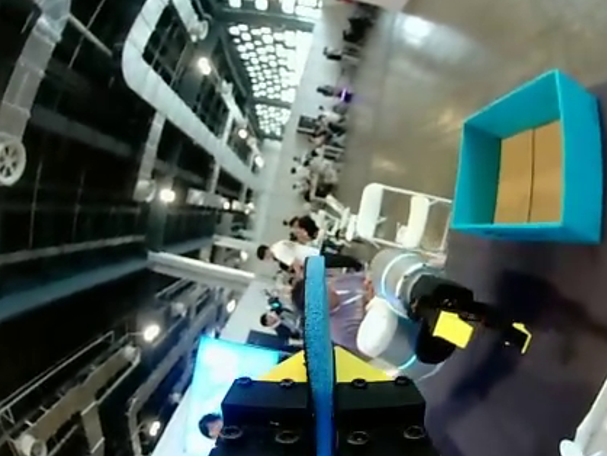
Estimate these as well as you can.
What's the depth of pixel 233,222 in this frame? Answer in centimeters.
roughly 841.6cm

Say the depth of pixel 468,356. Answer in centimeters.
roughly 68.8cm

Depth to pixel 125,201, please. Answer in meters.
roughly 5.841m

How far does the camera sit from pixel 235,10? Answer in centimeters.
roughly 663.2cm

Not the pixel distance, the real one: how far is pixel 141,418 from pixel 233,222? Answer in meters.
roughly 5.895m

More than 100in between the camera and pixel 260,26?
yes

